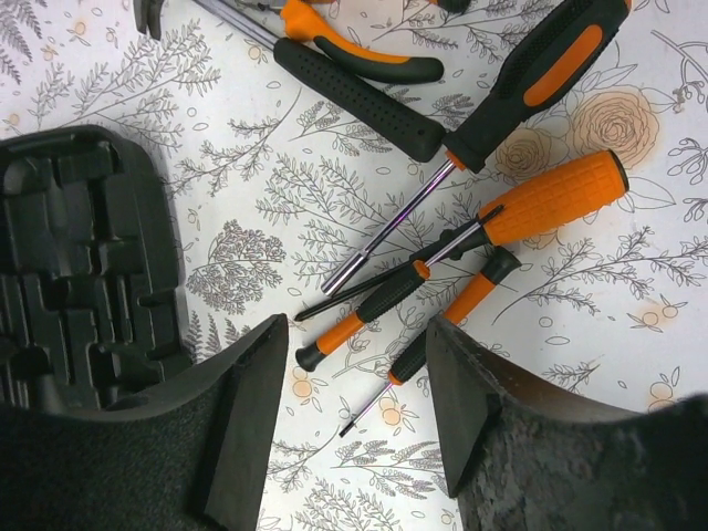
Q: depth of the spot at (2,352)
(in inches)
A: about 11.8 in
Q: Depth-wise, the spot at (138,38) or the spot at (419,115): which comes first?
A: the spot at (419,115)
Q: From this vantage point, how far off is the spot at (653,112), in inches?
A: about 7.9 in
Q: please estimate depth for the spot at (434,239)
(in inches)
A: about 9.3 in
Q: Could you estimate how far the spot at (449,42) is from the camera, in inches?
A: about 8.8 in
